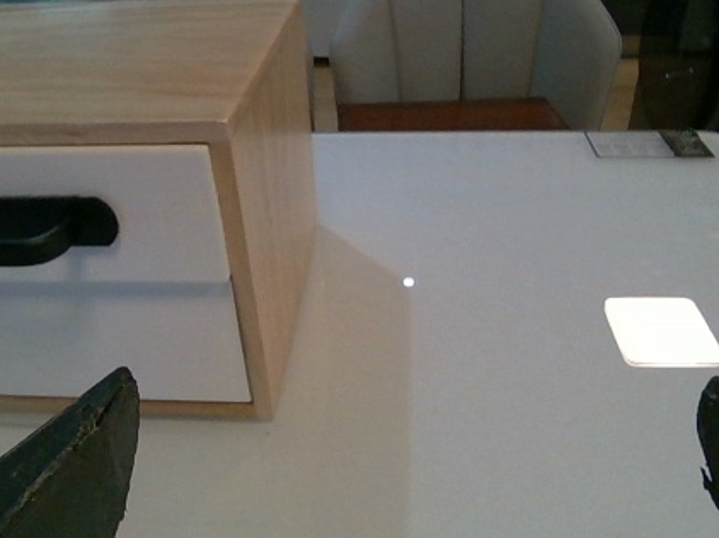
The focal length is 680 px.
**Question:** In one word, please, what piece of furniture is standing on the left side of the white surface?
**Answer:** Cabinet

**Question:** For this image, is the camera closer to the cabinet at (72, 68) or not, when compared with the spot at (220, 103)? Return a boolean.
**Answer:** False

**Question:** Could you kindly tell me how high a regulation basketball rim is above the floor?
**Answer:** 10 feet (about 3.05 metres)

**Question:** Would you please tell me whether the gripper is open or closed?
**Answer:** It is open.

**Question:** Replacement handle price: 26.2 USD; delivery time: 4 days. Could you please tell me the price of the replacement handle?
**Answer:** The replacement handle costs 26.2 USD.

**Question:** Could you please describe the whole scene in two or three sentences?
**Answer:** A small light-wood cabinet with a white front and a black handle stands on the left of a white tabletop. A bright white square with rounded corners is on the right of the table, and a pale upholstered chair is behind it. Dark gripper fingers show at the lower left and right edges.

